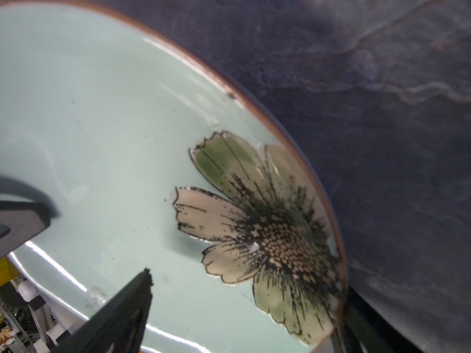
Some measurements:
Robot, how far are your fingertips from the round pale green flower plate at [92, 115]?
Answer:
Distance is 9.3 cm.
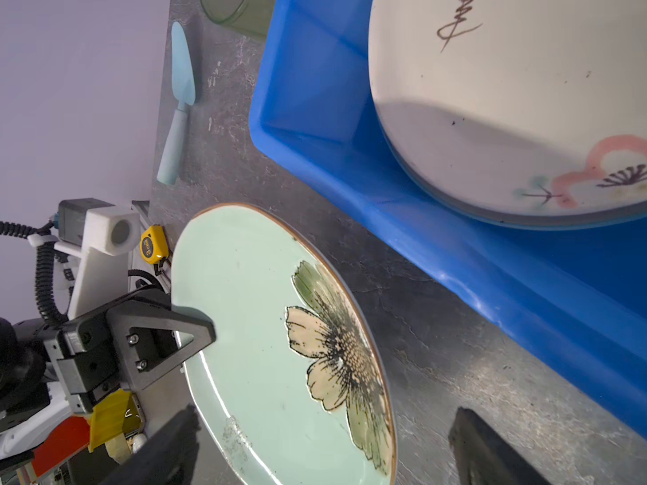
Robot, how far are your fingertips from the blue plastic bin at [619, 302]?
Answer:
Distance is 16.9 cm.
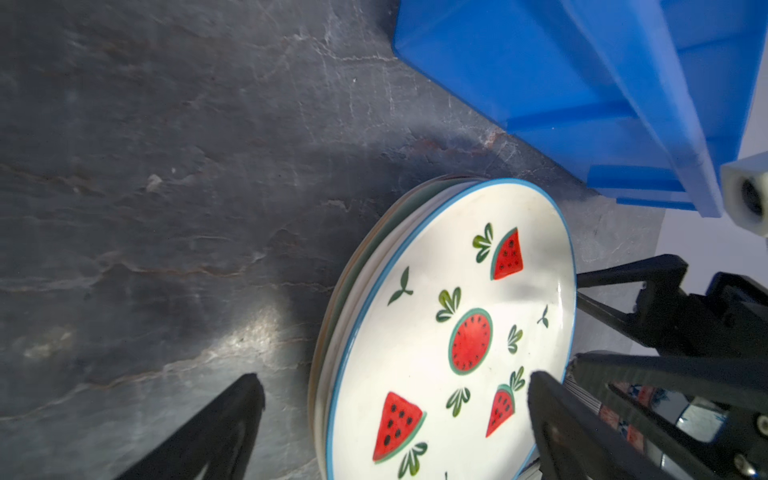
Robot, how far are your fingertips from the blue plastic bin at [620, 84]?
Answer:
Distance is 13.9 cm.
